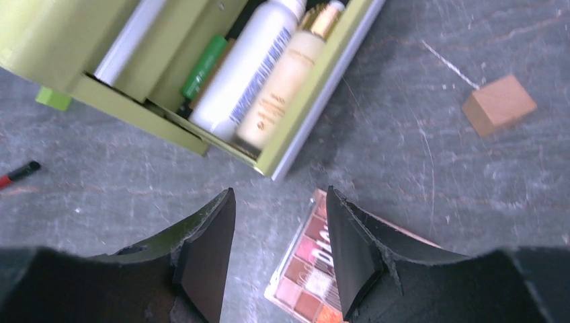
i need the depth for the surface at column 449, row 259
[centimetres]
approximately 6.1 centimetres
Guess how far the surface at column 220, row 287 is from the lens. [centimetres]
approximately 11.3 centimetres
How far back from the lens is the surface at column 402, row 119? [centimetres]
approximately 25.2 centimetres
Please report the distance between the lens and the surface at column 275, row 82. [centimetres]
approximately 23.6 centimetres
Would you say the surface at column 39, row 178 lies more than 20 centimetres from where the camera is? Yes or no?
yes
